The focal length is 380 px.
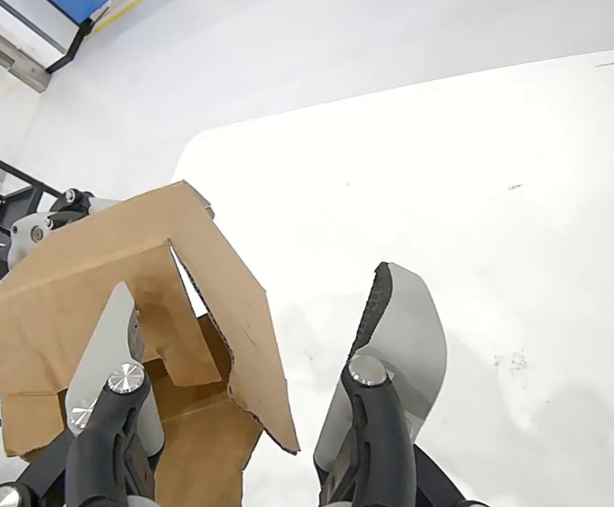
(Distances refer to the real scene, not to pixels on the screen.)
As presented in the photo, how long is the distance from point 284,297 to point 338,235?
0.337 ft

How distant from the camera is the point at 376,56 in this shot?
1584 millimetres

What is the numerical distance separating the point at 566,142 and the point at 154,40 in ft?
10.85

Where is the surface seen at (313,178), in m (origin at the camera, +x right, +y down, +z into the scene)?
(-0.003, -0.098, 0.538)

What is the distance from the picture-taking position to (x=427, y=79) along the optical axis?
1407 mm

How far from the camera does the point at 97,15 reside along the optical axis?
3714 millimetres

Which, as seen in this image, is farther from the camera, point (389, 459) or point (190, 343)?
point (190, 343)

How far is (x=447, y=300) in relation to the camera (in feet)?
1.26

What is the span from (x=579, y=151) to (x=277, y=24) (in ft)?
6.75

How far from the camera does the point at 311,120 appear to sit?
1.920 feet

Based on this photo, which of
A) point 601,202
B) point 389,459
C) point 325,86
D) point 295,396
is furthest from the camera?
point 325,86

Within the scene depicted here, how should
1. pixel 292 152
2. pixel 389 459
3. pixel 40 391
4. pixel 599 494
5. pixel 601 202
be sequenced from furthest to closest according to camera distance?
pixel 292 152
pixel 601 202
pixel 599 494
pixel 40 391
pixel 389 459

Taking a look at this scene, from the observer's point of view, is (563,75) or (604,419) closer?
(604,419)

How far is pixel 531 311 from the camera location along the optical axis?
34.5 cm

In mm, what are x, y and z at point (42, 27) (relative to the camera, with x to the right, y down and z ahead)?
(-2649, -2262, 3482)

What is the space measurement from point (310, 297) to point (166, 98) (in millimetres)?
2440

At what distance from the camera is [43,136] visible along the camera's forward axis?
141.69 inches

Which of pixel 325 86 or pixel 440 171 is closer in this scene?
pixel 440 171

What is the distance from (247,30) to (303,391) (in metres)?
2.31

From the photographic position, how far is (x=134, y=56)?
3.04 meters

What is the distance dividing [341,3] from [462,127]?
1711 millimetres

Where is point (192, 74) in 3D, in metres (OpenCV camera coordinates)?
(-0.760, -1.115, 2.370)

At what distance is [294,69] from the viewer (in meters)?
1.82
